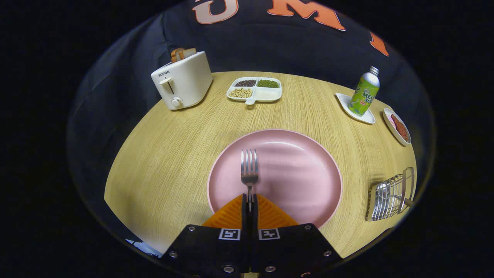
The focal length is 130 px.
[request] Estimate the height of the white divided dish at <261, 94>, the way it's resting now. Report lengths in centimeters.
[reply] 2.2
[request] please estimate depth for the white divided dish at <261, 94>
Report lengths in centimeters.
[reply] 31.6
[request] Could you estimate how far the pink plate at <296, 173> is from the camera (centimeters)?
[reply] 18.8
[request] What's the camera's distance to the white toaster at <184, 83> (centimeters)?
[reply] 25.1
